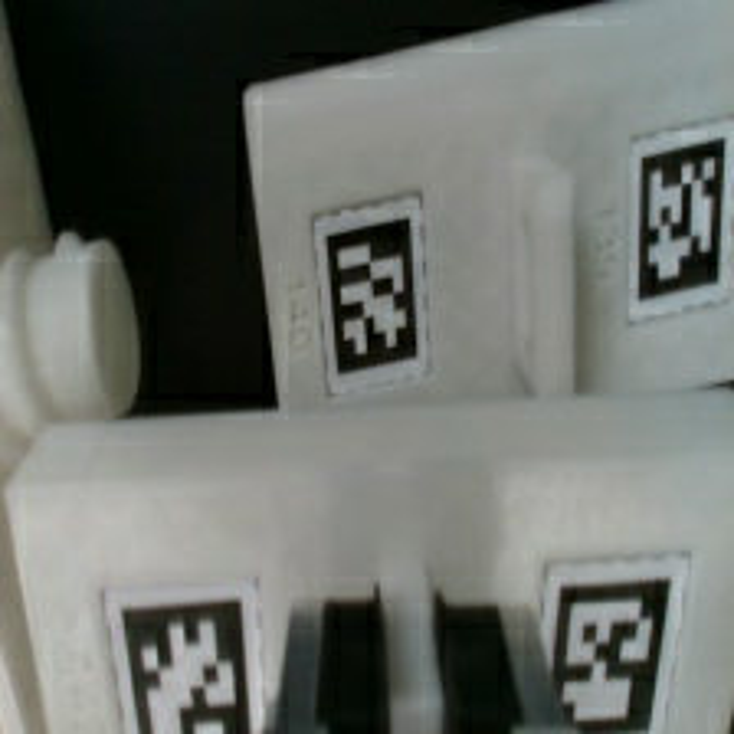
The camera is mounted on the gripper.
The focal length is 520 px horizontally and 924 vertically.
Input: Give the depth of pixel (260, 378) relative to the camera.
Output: About 13.8 cm from the camera.
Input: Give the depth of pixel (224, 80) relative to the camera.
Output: About 12.4 cm from the camera.
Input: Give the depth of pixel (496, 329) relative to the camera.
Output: About 12.6 cm from the camera.
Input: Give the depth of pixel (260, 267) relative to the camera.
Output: About 13.3 cm from the camera.
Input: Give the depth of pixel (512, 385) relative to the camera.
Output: About 12.8 cm from the camera.
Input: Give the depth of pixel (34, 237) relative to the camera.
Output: About 12.7 cm from the camera.
